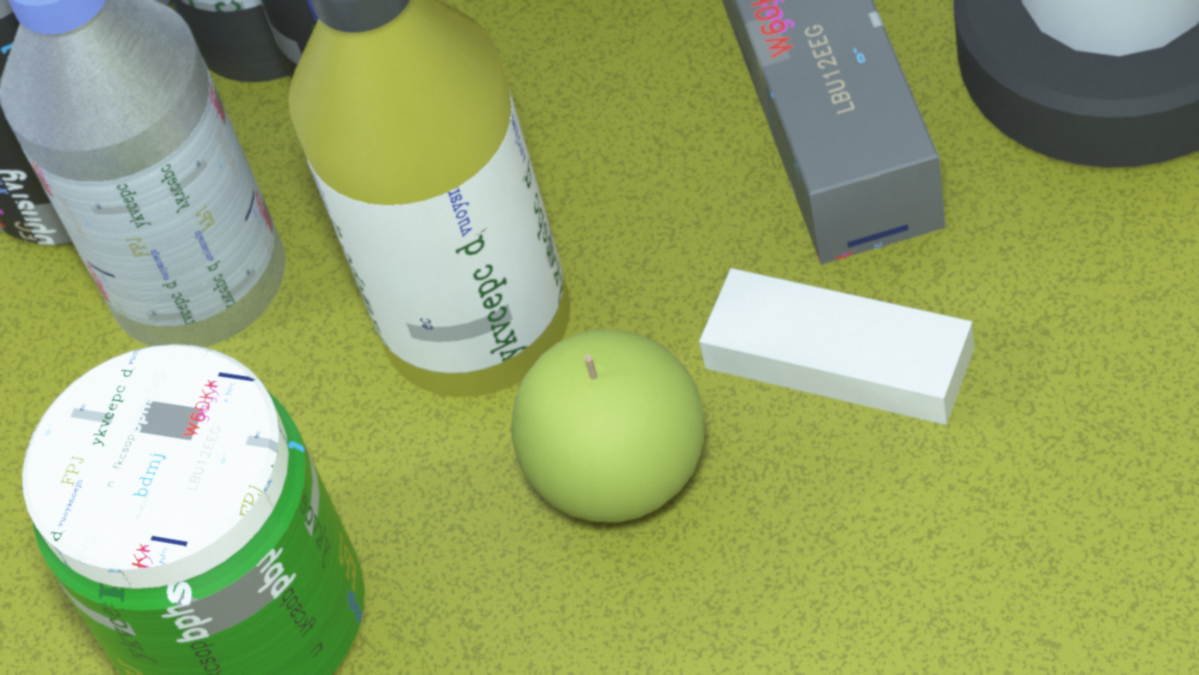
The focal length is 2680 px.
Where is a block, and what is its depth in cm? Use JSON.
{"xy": [838, 345], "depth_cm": 86.4}
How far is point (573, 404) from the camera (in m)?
0.820
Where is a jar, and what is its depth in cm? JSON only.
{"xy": [192, 521], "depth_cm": 76.1}
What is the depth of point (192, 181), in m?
0.864
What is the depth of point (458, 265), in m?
0.837
